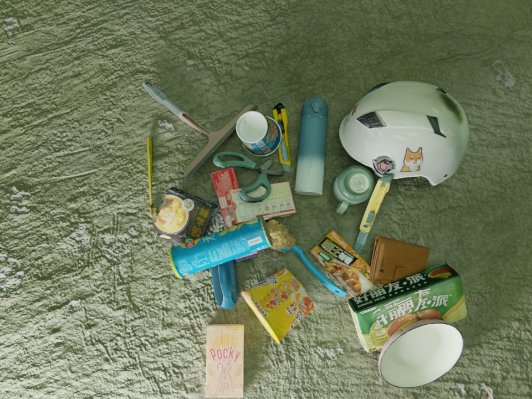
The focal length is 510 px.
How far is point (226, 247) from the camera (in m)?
1.043
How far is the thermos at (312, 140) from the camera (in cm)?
116.0
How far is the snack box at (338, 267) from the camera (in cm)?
115.5
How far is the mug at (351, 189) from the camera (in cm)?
113.1
